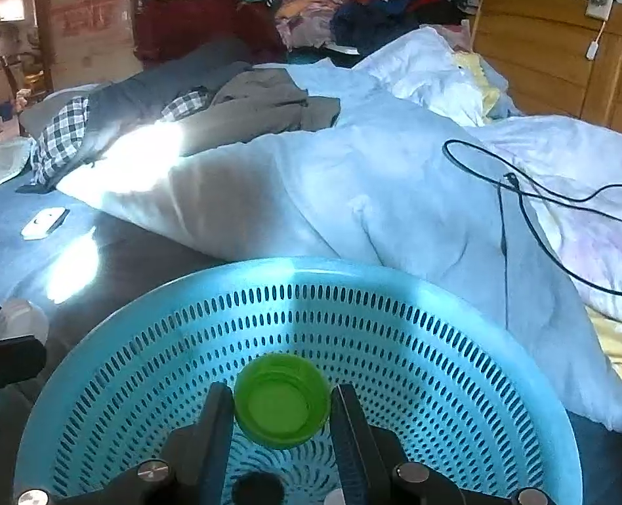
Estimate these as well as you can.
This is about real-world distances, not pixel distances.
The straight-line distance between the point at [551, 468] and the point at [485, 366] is 10.6 centimetres.
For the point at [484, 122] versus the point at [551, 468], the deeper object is the point at [484, 122].
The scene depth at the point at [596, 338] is 32.8 centimetres.
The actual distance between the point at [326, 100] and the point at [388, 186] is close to 60.4 centimetres.
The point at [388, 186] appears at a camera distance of 52.5 centimetres.
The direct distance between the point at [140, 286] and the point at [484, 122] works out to 86.6 centimetres.
